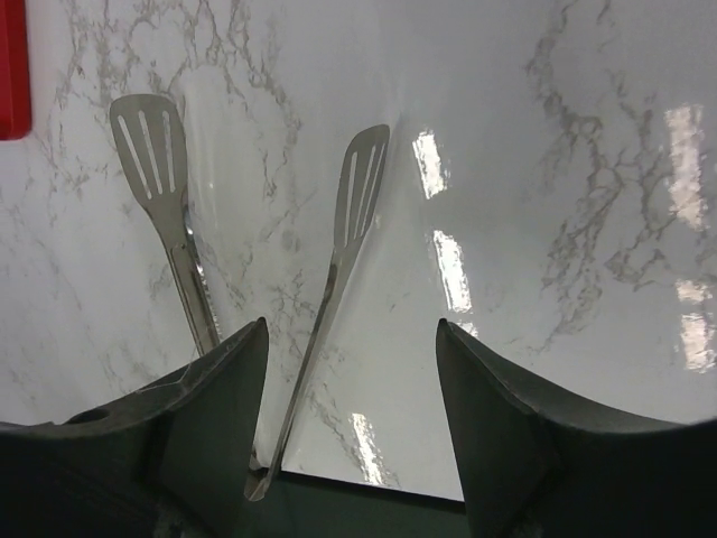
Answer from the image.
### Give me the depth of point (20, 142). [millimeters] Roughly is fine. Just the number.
327

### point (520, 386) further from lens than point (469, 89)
no

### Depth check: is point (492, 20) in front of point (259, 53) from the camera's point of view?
yes

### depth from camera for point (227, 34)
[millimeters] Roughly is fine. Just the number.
220

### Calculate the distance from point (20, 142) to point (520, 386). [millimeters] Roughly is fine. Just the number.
391

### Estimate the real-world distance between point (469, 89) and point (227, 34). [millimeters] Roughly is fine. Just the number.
127

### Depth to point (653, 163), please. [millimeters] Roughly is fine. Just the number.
161

